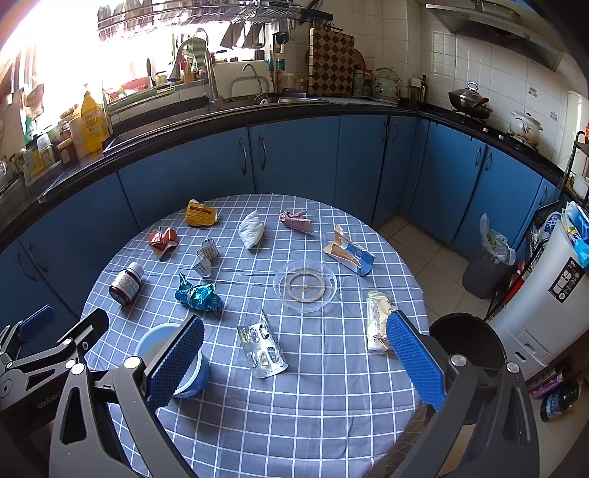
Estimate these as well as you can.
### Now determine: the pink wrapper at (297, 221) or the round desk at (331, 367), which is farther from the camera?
pink wrapper

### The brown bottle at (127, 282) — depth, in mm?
280

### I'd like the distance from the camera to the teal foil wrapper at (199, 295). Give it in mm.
285

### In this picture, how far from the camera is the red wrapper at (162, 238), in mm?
381

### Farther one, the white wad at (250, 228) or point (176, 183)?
point (176, 183)

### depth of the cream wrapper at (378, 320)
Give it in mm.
260

